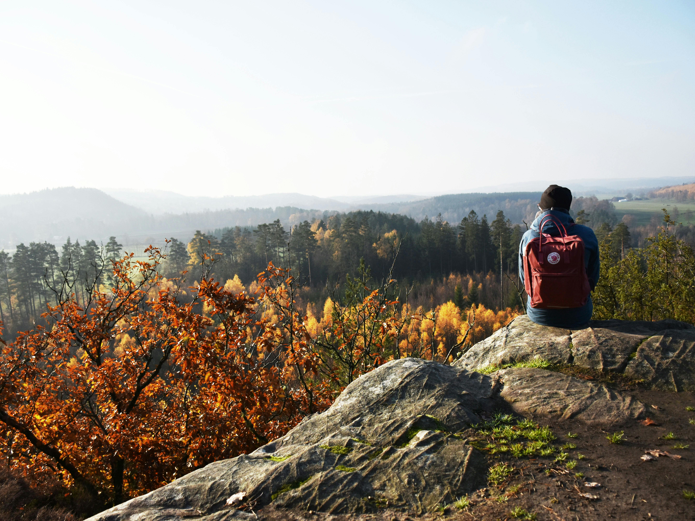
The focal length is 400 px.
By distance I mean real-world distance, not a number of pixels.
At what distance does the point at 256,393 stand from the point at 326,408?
137 cm

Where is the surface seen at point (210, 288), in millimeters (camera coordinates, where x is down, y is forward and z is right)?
(495, 6878, -2383)

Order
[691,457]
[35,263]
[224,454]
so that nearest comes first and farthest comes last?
[691,457] < [224,454] < [35,263]

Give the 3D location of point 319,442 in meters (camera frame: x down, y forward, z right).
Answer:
(2.09, 4.54, -0.32)

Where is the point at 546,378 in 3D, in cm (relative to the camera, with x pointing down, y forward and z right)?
(160, 537, 269)

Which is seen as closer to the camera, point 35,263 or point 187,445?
point 187,445

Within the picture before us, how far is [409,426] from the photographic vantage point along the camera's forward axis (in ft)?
14.9

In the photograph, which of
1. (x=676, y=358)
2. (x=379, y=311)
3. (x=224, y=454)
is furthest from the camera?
(x=379, y=311)

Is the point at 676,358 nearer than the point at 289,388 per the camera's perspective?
Yes

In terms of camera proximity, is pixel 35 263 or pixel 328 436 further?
pixel 35 263

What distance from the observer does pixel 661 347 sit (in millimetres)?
5538

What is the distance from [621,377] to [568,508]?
282cm

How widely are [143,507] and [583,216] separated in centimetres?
6619

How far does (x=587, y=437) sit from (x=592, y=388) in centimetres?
101

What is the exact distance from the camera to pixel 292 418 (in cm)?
894

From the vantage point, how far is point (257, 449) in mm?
4849

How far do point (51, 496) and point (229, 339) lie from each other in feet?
12.8

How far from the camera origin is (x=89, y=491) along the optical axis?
775 centimetres

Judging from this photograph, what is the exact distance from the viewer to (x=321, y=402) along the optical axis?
8909mm

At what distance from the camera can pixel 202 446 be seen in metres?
8.30

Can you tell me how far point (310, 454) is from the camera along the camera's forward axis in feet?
13.7

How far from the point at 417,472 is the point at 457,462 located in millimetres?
413

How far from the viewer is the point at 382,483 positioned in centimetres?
377
